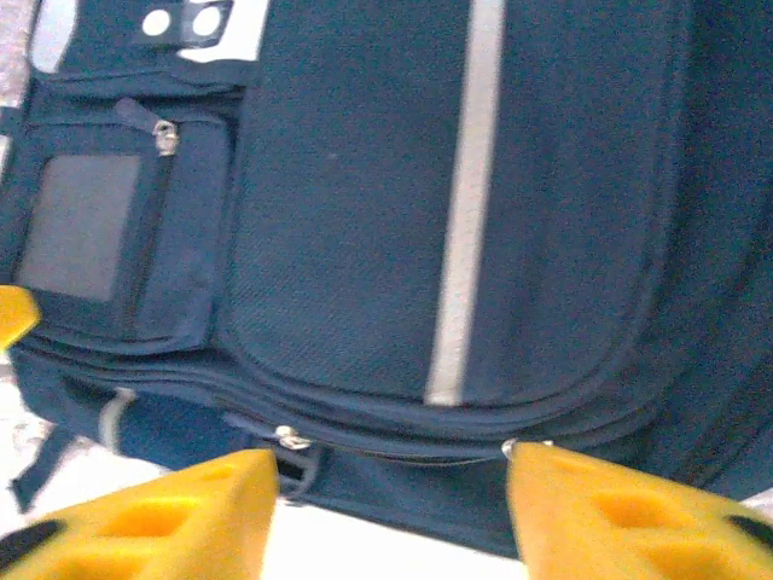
[INFO] required lateral move for the small metal zip puller at (133, 114): Left
[INFO] the small metal zip puller at (133, 114) above/below tool axis (wrist cam): Up by 5.3 cm
[INFO] distance camera to the small metal zip puller at (133, 114): 22.7 cm
